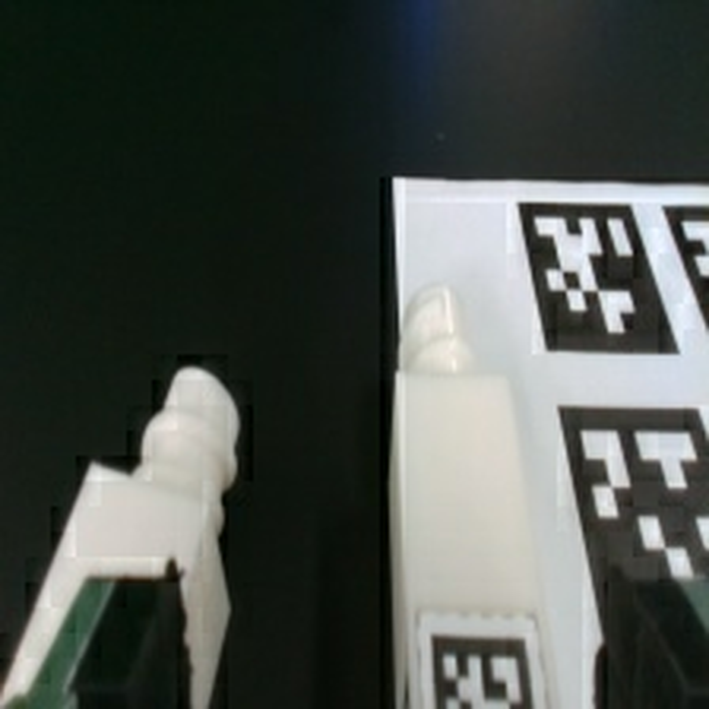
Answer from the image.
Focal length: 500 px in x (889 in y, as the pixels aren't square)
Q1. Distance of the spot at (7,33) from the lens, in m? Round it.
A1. ~0.27 m

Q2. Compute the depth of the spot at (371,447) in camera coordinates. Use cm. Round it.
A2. ~16 cm

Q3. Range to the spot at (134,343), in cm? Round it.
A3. ~18 cm

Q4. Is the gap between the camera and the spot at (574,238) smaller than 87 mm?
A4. No

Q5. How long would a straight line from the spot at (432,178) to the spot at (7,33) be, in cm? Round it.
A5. ~23 cm

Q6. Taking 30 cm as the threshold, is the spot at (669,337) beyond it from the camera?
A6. No

